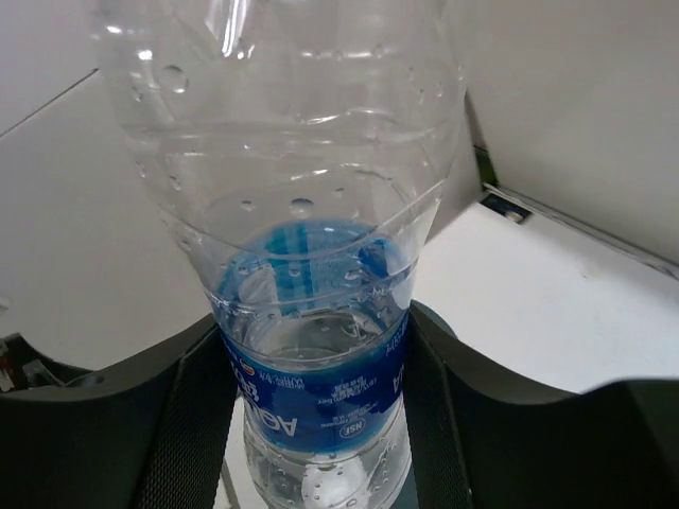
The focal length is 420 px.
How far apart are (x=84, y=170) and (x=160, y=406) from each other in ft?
1.759

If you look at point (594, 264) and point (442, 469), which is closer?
point (442, 469)

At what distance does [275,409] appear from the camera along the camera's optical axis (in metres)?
0.111

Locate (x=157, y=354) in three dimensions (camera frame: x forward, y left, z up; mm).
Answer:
(94, 41, -21)

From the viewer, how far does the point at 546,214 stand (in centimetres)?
73.1

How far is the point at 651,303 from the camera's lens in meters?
0.560

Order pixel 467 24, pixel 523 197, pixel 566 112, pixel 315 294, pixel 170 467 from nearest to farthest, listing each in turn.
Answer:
pixel 170 467, pixel 315 294, pixel 566 112, pixel 467 24, pixel 523 197

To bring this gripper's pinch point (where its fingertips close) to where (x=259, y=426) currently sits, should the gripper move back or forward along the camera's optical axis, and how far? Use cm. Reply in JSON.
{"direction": "back", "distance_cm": 2.8}

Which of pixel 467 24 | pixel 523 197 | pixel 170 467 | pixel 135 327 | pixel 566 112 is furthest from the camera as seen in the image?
pixel 523 197

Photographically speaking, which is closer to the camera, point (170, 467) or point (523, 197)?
point (170, 467)

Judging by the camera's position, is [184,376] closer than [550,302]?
Yes

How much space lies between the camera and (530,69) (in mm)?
562

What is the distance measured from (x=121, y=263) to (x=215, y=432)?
0.558 meters

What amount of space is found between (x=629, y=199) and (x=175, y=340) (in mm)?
656

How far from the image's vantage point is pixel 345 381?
105 millimetres

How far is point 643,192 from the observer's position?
21.39 inches

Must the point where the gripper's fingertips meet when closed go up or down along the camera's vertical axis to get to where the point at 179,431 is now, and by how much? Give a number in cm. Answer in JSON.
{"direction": "down", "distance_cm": 1.9}

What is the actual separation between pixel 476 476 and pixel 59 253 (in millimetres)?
621

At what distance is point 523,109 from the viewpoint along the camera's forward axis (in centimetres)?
63.0

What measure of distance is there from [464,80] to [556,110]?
186 millimetres

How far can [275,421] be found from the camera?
0.114 meters

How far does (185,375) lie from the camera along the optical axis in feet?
0.293

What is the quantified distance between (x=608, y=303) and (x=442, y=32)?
478 mm

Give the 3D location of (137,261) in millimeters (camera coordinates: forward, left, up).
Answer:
(604, 296, -1)

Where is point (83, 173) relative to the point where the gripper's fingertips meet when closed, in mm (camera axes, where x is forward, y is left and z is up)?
(361, 312, 125)

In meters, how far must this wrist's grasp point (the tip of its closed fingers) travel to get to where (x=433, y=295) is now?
0.608

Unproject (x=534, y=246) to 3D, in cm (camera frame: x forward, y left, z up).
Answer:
(70.1, -32.9, 2.4)
